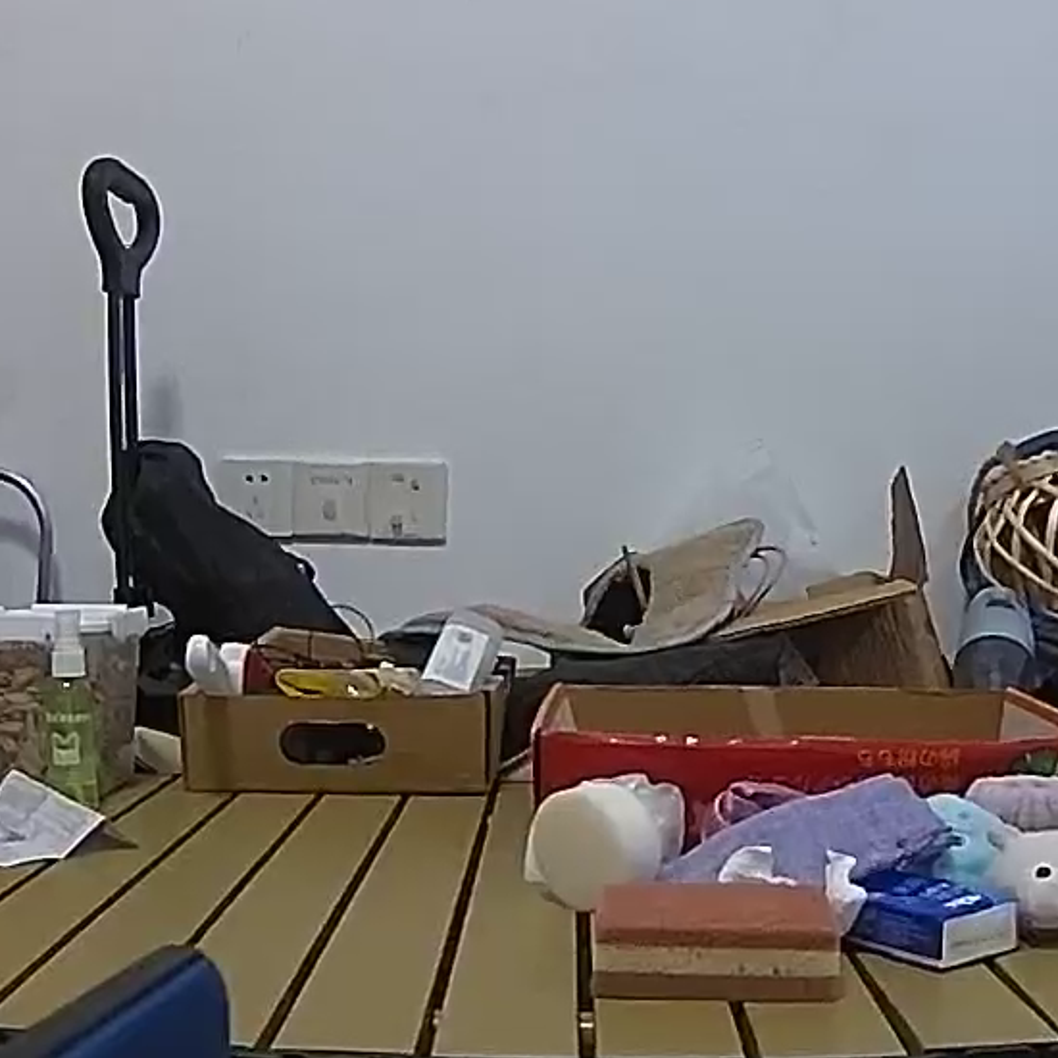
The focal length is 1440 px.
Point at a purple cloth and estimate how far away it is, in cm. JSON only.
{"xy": [872, 820], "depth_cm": 69.7}
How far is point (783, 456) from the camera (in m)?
1.602
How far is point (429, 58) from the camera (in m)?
1.542
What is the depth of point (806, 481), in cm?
160.5
